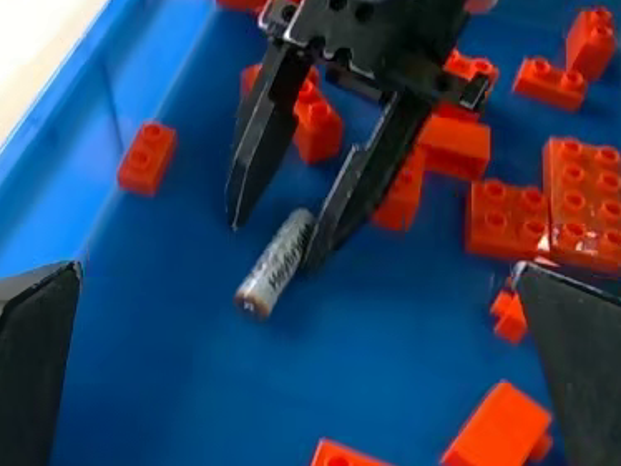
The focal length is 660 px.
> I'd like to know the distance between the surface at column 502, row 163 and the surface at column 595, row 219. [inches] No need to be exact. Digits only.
2
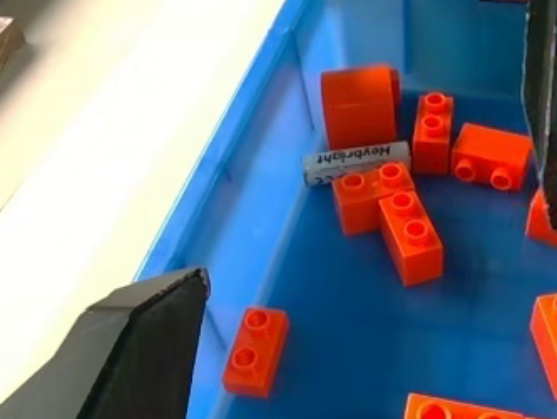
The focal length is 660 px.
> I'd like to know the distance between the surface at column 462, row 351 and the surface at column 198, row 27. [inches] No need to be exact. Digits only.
10
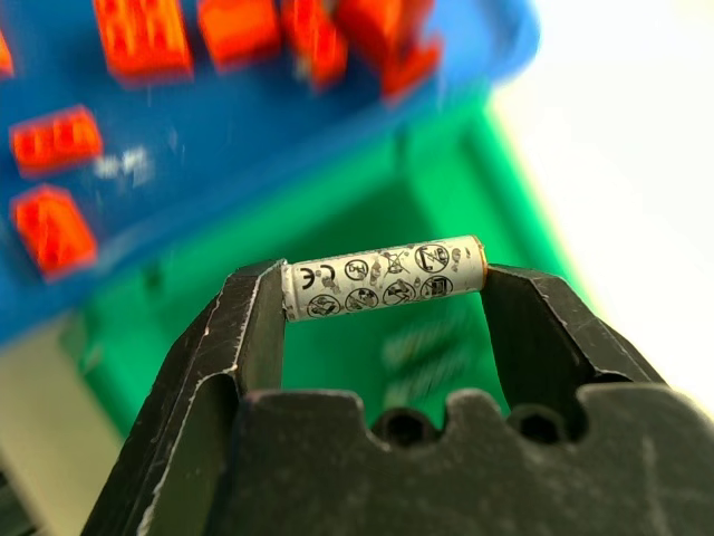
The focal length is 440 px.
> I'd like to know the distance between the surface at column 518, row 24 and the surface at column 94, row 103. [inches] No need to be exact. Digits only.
8
